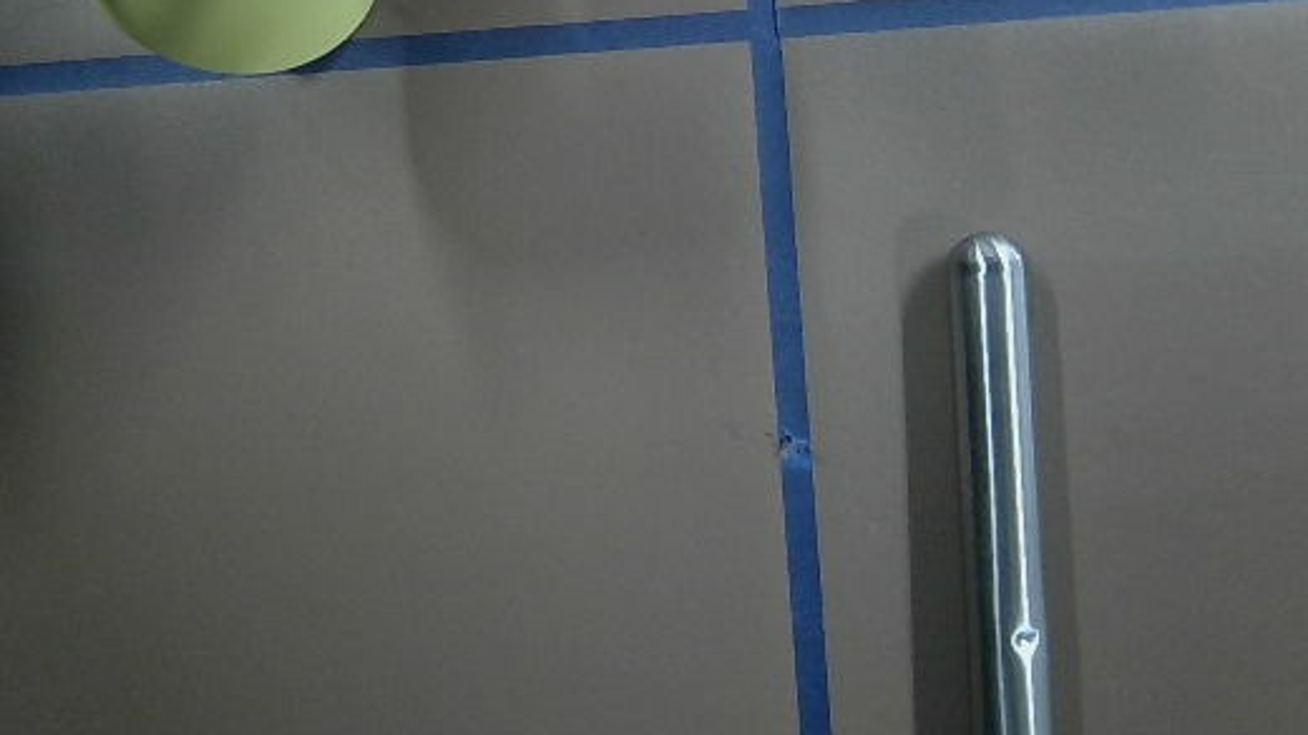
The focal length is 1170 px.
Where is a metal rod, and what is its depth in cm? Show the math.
Location: (987, 265)
Opposite edges: (972, 517), (1038, 513)
Size in the image = √((1038 - 972)² + (517 - 513)²) = 66 px
Physical size ≈ 1.9 cm
Depth = focal length × physical size / size in the image = 1170 × 1.9 / 66 = 33.7 cm
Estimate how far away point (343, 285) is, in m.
0.371
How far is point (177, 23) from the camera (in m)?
0.263
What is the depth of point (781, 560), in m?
0.366
